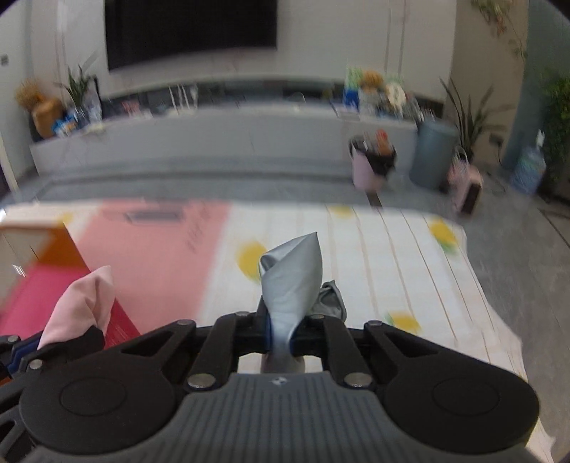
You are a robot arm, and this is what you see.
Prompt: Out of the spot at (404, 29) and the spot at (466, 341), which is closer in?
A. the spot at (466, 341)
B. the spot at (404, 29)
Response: A. the spot at (466, 341)

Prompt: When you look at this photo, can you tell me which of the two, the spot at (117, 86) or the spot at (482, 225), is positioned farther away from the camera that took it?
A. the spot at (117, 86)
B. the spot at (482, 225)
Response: A. the spot at (117, 86)

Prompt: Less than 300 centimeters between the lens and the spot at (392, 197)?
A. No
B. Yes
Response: B. Yes

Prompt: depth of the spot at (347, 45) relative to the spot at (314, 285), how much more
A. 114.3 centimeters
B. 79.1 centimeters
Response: A. 114.3 centimeters

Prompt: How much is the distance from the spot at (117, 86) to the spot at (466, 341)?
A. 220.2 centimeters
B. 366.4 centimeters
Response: A. 220.2 centimeters

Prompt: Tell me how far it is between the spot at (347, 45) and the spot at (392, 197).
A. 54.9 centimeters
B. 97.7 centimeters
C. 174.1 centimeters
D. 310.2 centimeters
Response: B. 97.7 centimeters

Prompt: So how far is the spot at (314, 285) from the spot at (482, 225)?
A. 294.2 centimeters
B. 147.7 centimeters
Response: B. 147.7 centimeters

